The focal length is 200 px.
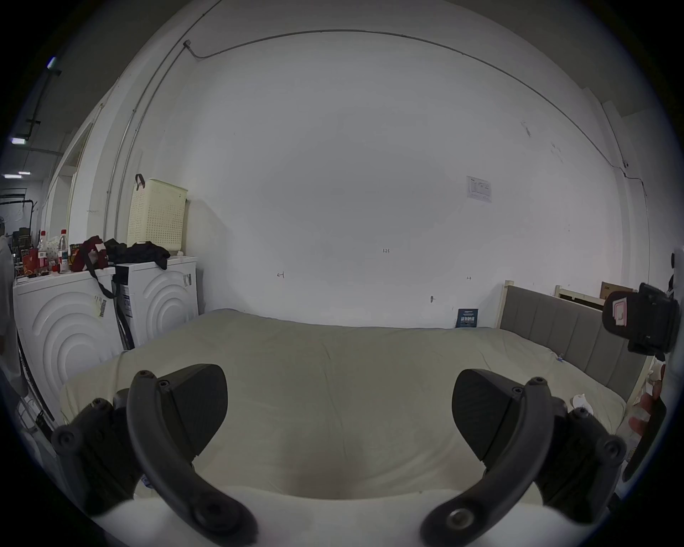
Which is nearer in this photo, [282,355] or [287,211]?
[282,355]

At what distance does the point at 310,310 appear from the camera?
4.099 ft

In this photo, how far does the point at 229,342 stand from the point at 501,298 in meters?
1.719

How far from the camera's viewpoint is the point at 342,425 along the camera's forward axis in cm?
42.4

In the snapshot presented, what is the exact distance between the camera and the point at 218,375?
7.7 cm

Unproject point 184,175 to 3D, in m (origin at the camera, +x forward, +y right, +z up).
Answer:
(1.173, -1.283, 0.805)

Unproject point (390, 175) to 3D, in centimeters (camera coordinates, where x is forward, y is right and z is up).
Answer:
(115.4, 30.5, 62.6)

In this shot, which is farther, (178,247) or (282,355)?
(178,247)

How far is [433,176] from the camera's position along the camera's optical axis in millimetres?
1145

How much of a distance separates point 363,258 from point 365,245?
8.3 cm

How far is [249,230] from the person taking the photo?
1.214 m

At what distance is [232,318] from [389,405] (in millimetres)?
962

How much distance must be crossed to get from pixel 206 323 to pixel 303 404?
0.760 meters

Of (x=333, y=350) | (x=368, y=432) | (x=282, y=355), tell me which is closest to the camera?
(x=368, y=432)

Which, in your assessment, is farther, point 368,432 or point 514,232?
point 514,232

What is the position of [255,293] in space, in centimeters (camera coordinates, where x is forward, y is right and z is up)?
(125.2, -57.1, -13.0)

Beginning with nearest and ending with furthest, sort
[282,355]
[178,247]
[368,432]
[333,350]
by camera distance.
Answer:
1. [368,432]
2. [282,355]
3. [333,350]
4. [178,247]

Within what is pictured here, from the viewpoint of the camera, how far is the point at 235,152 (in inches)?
45.34

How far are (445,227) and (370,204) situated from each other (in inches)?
20.17

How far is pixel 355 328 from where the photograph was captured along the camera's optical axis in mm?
1141

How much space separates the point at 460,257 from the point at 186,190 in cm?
197.5

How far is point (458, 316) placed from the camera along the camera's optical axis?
48.61 inches

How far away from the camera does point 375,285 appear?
122.7 centimetres
